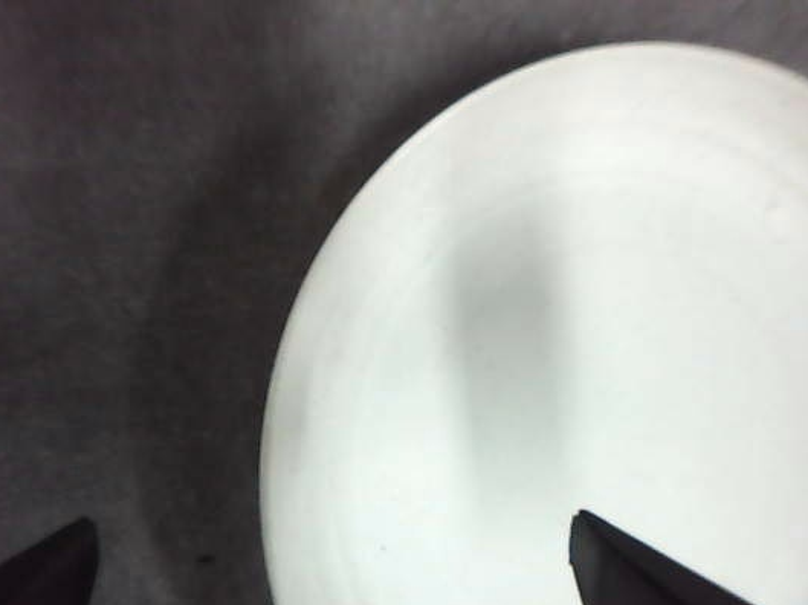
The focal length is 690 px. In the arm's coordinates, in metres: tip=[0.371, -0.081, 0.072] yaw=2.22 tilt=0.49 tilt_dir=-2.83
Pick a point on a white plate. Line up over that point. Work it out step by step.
White plate: pixel (555, 313)
Going straight down, the gripper lands at: (316, 514)
Error right in the picture ≈ 0.067 m
Error up in the picture ≈ 0.050 m
Picture right, in the arm's axes = (cos(yaw), sin(yaw)) = (cos(2.22), sin(2.22)) = (-0.605, 0.797)
Picture up, in the arm's axes = (-sin(yaw), cos(yaw)) = (-0.797, -0.605)
Move = error right × picture right + error up × picture up = 0.067 × (-0.605, 0.797) + 0.050 × (-0.797, -0.605) = (-0.080, 0.023) m
Target = tip + move = (0.371, -0.081) + (-0.080, 0.023) = (0.291, -0.058) m
Length of the move = √((-0.080)² + 0.023²) = 0.083 m
Lined up already (within 0.02 m)? 0.083 ≥ 0.02, so no
